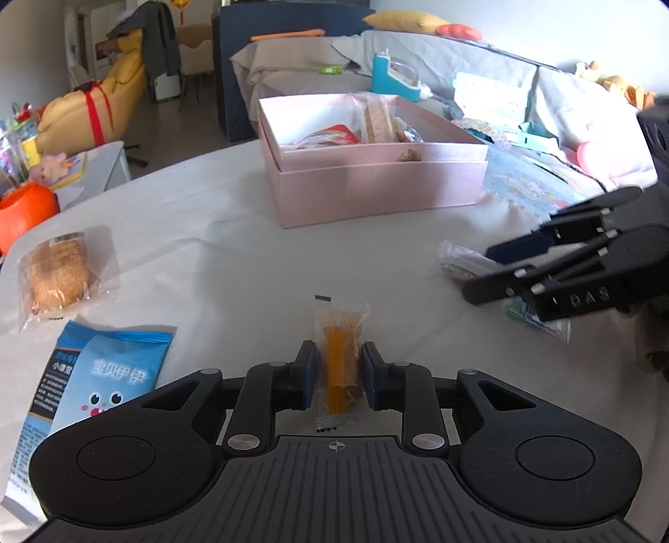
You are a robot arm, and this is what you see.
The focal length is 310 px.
Distance of the spot at pixel column 550, row 334 from the lens (inches)? ~7.1 in.
What is the Euclidean distance between the spot at pixel column 467, row 338 and the spot at pixel column 550, row 334 (inches)? ~2.8 in.
Which has the lower depth value, the spot at pixel column 453, row 320 or the spot at pixel column 448, row 204? The spot at pixel column 453, row 320.
